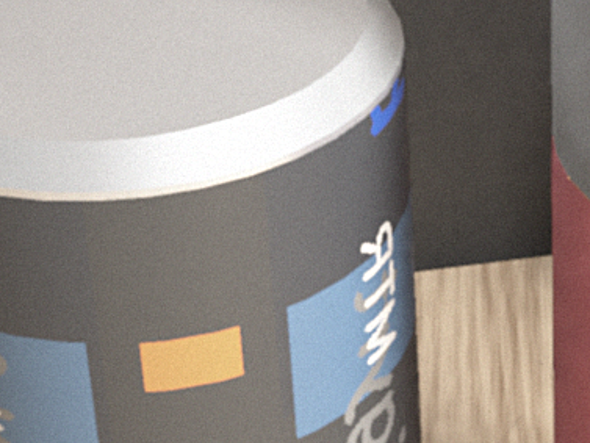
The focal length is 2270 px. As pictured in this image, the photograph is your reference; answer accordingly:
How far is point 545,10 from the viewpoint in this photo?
418 mm

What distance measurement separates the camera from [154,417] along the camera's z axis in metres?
0.258

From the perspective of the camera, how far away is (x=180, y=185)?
0.798ft

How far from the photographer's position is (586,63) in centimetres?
23.7

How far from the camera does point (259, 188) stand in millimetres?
247

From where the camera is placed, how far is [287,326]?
258 millimetres

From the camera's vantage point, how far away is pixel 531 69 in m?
0.424

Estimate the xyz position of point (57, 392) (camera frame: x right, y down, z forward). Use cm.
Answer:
(-2.7, 1.9, 25.7)

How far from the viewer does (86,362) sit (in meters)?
0.254

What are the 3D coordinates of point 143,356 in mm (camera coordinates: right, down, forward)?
(-17, 15, 254)

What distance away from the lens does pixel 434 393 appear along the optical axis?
0.409 metres
